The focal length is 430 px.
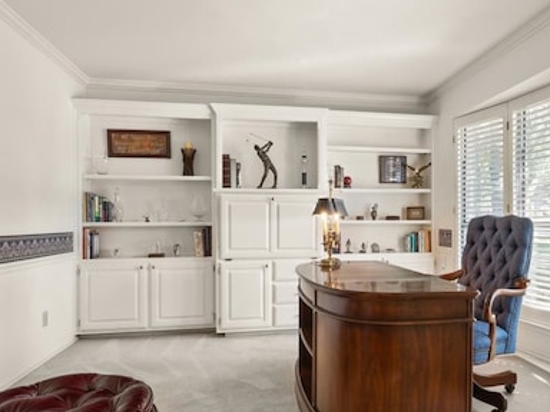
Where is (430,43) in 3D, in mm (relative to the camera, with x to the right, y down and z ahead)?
(1311, -1356, 3600)

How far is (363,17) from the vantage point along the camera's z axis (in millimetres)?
3214

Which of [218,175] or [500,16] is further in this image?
[218,175]

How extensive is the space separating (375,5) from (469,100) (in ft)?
5.44

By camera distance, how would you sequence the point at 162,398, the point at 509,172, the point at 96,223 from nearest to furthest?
1. the point at 162,398
2. the point at 509,172
3. the point at 96,223

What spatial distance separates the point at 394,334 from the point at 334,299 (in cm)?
33

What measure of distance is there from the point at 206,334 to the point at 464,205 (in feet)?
9.70

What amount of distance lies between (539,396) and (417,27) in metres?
2.79

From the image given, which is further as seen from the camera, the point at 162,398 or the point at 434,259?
the point at 434,259

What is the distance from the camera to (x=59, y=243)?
4049 millimetres

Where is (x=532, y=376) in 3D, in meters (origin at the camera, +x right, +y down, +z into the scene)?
(1.89, 1.26, 2.94)

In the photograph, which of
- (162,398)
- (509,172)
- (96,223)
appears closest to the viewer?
(162,398)

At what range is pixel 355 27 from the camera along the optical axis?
3.36m

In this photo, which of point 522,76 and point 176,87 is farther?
point 176,87

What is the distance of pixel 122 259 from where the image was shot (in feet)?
14.4

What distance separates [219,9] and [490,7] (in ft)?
6.25

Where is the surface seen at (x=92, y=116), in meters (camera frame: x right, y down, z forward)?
(-1.81, -0.89, 4.62)

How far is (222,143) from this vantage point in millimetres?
4680

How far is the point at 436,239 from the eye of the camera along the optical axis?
4764 mm

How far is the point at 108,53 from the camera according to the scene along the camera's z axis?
403 cm

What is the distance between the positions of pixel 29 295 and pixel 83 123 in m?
1.83

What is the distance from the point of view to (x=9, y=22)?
336 centimetres

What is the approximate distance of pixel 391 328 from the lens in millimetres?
1914
